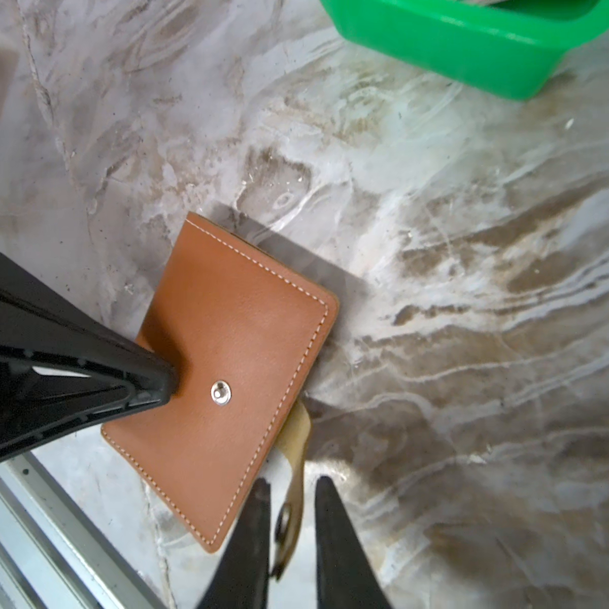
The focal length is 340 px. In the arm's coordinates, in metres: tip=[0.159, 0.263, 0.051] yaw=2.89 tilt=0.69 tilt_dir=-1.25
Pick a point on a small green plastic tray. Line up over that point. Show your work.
Small green plastic tray: pixel (458, 45)
Where the gripper would land: (336, 456)
Gap right in the picture ~ 0.046 m
Gap up in the picture ~ 0.119 m
Picture right, in the arm's axes = (cos(yaw), sin(yaw)) = (cos(2.89), sin(2.89)) = (-0.969, 0.249)
Picture up, in the arm's axes = (-sin(yaw), cos(yaw)) = (-0.249, -0.969)
Move = gap right * picture right + gap up * picture up = 0.046 * (-0.969, 0.249) + 0.119 * (-0.249, -0.969) = (-0.074, -0.104) m
Goal = tip + move = (0.159, 0.263) + (-0.074, -0.104) = (0.085, 0.159) m
Distance to move = sqrt((-0.074)**2 + (-0.104)**2) = 0.128 m
Lined up already (within 0.02 m)? 0.128 >= 0.02, so no
